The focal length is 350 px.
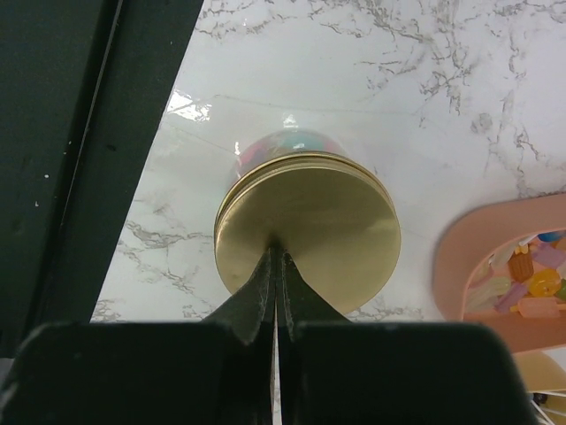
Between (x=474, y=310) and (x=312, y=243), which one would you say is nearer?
(x=312, y=243)

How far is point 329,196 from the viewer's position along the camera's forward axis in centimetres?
14.0

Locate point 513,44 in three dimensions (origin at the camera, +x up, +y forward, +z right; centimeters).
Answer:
(9.2, 18.7, 12.7)

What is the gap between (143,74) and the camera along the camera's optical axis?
0.583 feet

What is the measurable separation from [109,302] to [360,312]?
182 millimetres

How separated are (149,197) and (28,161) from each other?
66 mm

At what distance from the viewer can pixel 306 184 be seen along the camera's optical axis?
0.450 feet

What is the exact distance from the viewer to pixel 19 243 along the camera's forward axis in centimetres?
21.0

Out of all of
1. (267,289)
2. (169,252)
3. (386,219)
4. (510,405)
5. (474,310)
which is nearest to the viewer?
(510,405)

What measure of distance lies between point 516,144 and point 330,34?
136 millimetres

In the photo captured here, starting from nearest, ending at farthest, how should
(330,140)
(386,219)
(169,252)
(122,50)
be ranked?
(386,219) → (122,50) → (330,140) → (169,252)

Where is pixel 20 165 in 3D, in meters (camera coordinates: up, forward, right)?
(0.026, 0.188, -0.143)

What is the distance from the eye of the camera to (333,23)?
174 millimetres

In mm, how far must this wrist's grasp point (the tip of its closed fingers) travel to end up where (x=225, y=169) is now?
78

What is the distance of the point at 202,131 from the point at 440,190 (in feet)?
0.504

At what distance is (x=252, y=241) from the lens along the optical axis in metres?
0.147

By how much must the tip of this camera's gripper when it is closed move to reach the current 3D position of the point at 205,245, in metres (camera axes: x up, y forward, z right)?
(0.000, 0.076, -0.047)

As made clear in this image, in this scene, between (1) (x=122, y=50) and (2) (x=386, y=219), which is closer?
(2) (x=386, y=219)

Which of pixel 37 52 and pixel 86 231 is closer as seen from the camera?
pixel 37 52

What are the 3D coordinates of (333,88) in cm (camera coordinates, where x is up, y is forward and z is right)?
(6.8, 18.8, 2.9)

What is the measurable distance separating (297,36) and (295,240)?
0.105 meters

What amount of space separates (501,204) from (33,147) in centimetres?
28.4

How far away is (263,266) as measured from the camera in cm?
12.3

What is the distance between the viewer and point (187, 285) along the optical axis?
0.779 ft

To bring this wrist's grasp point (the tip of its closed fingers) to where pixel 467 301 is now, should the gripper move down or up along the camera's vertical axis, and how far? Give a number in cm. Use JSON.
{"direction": "down", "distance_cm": 4.4}

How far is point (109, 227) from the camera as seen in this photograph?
0.216 metres

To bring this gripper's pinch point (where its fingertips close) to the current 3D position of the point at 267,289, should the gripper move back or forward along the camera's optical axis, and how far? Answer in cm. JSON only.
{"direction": "back", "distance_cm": 4.7}
